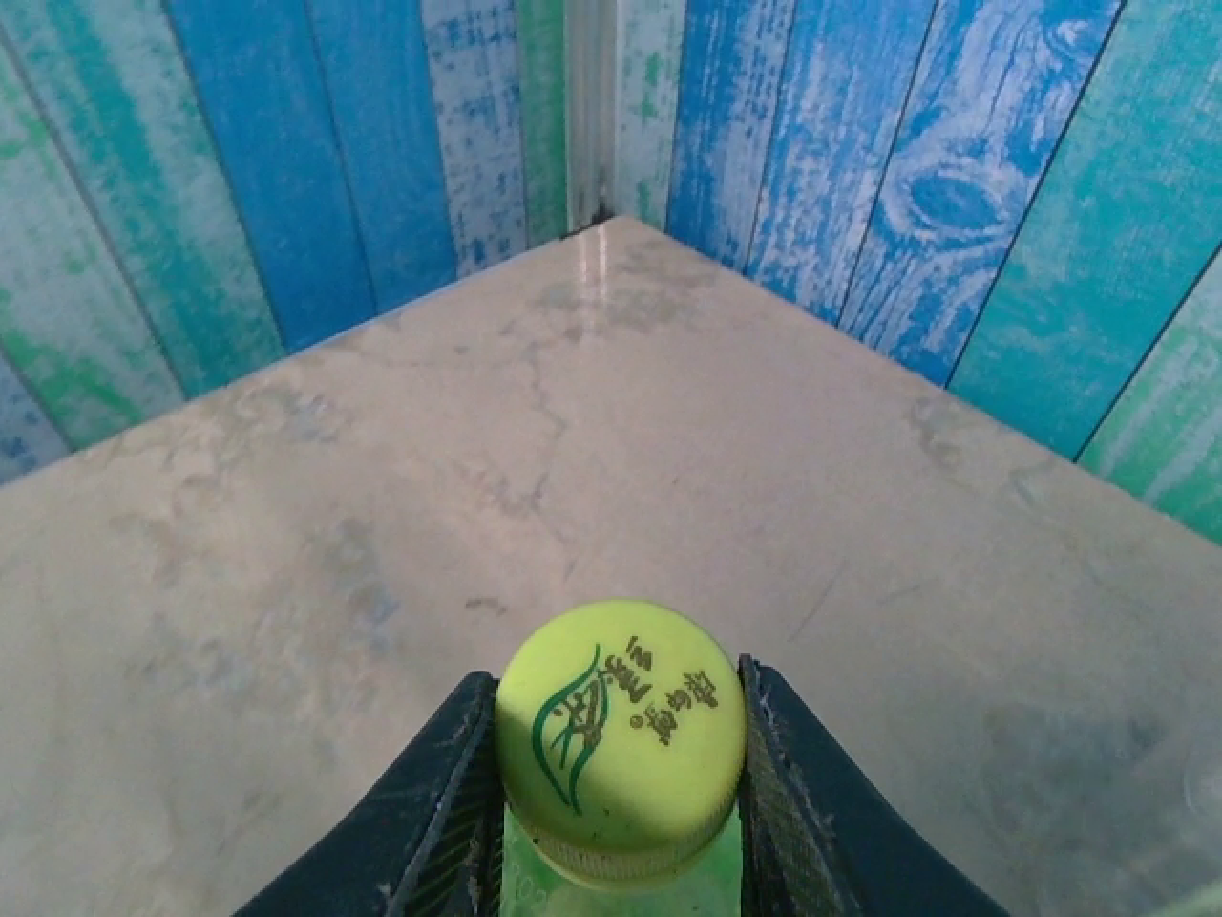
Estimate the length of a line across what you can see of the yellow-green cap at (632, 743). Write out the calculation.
Real size ≈ 2.8 cm
Edges: (497, 743), (745, 743)
Size in pixels = 745 − 497 = 248 px
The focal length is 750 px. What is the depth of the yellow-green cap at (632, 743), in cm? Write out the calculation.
Depth = focal length × real size ÷ size in pixels = 750 × 2.8 ÷ 248 = 8.5 cm
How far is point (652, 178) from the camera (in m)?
0.661
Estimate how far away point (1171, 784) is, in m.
0.328
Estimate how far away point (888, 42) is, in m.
0.455
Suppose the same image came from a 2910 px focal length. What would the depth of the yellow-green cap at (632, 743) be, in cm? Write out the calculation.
Depth = focal length × real size ÷ size in pixels = 2910 × 2.8 ÷ 248 = 32.9 cm
